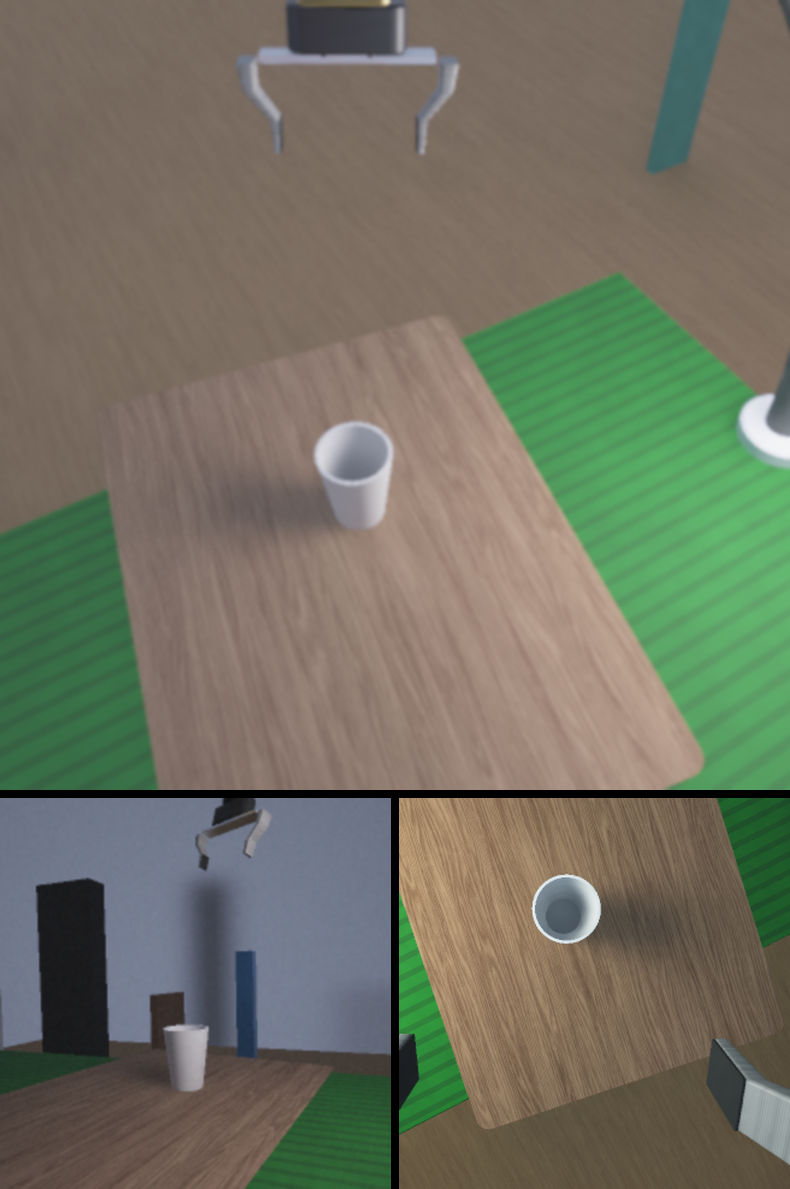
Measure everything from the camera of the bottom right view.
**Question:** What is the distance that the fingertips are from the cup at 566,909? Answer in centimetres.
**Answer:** 39

